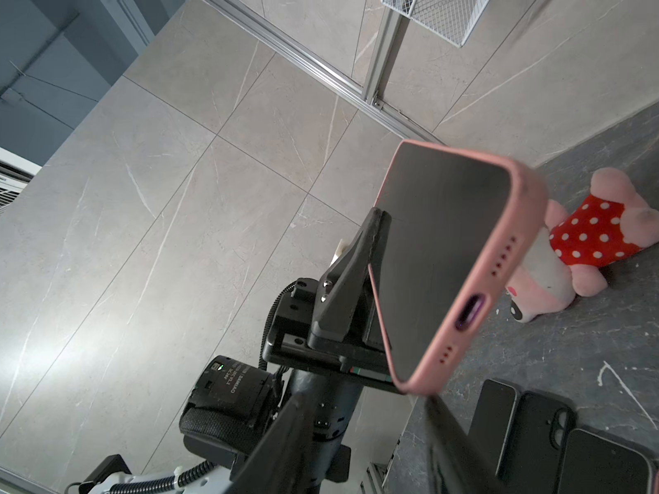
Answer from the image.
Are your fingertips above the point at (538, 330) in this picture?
no

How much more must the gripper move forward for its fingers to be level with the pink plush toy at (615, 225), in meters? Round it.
0.22 meters

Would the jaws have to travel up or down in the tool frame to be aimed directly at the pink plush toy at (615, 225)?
down

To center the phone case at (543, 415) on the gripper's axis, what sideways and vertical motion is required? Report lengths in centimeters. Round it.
right by 20 centimeters, then down by 22 centimeters

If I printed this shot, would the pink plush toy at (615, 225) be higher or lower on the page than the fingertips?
higher

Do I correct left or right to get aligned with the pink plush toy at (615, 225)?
right

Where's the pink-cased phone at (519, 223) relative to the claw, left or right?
right

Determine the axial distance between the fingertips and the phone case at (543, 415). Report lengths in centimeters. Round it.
15 centimeters

